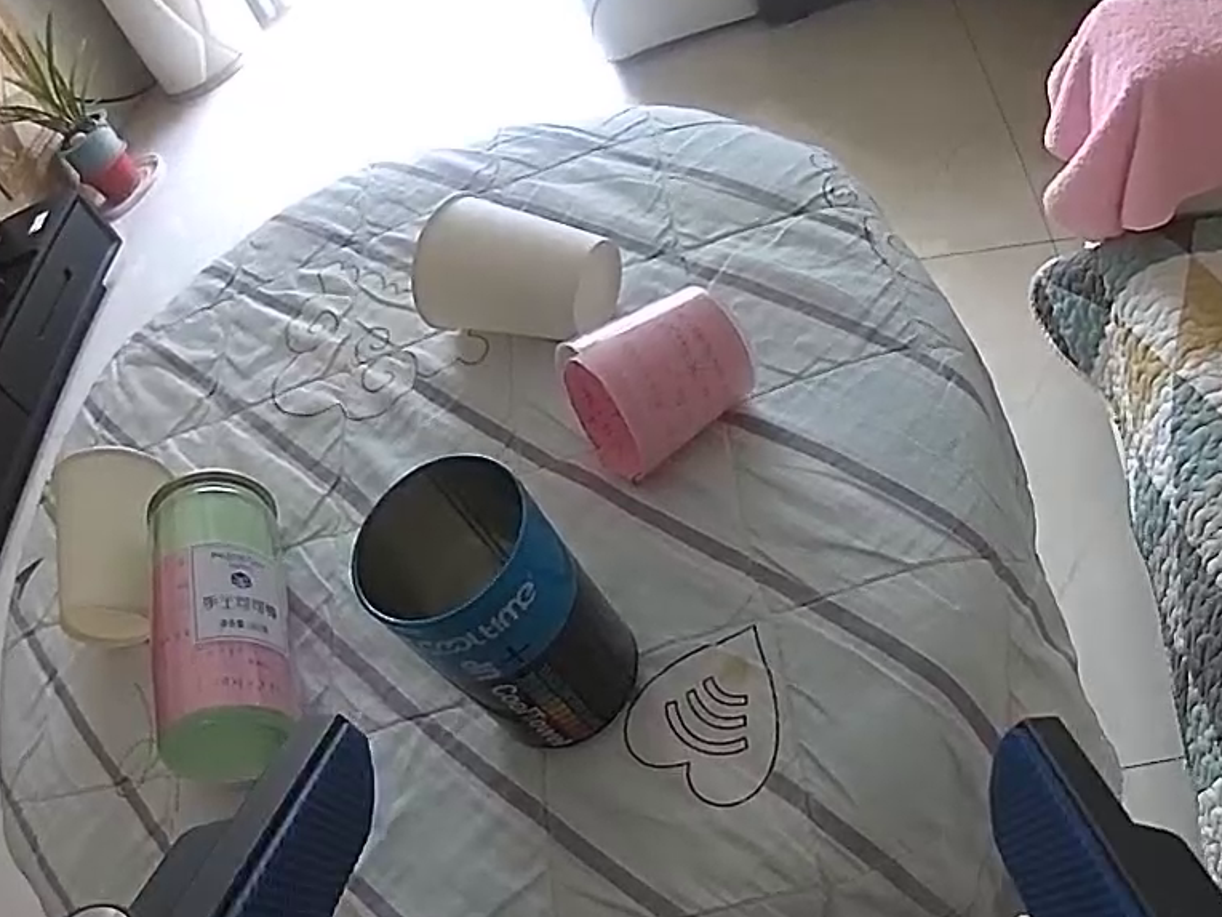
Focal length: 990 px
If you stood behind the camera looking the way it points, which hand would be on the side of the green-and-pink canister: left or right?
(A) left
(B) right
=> A
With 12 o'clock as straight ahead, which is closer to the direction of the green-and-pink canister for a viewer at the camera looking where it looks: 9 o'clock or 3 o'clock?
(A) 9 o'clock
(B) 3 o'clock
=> A
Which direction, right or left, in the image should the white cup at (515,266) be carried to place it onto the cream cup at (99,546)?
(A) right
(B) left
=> B
